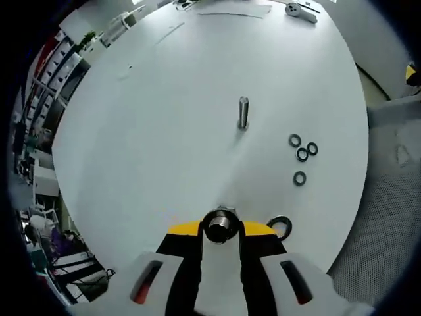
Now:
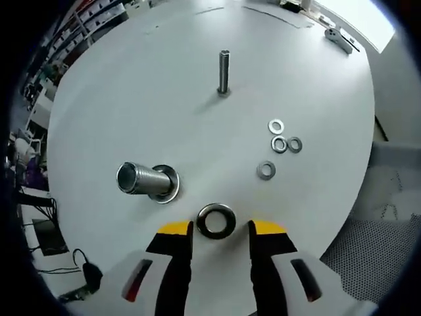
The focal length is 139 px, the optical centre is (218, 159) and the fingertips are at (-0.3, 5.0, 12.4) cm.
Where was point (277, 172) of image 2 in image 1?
[307, 177]
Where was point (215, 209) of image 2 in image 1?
[276, 220]
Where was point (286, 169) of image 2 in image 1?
[313, 172]
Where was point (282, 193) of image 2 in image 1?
[317, 193]
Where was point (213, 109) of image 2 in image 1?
[241, 143]
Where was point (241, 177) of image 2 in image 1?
[282, 190]
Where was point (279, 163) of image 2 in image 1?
[306, 169]
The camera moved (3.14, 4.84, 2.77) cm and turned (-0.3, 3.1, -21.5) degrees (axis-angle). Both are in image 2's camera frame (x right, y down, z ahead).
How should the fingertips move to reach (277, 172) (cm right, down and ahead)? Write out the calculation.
In image 1: (307, 177)
Lens distortion: too large to triangulate
Depth: about 13.4 cm
Right of the camera: about 6.0 cm
Down from the camera: about 1.4 cm
From the fingertips = (right, down, depth) - fingertips = (6.0, 1.4, 13.4) - (-0.3, 5.0, 12.4) = (6.3, -3.6, 1.0) cm
Between the fingers? no
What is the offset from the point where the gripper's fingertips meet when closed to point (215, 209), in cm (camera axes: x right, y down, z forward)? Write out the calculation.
In image 1: (276, 220)
Lens distortion: too large to triangulate
Depth: about 12.6 cm
Right of the camera: about -0.3 cm
Down from the camera: about 4.7 cm
From the fingertips = (right, down, depth) - fingertips = (-0.3, 4.7, 12.6) - (-0.3, 5.0, 12.4) = (0.0, -0.3, 0.2) cm
Between the fingers? yes
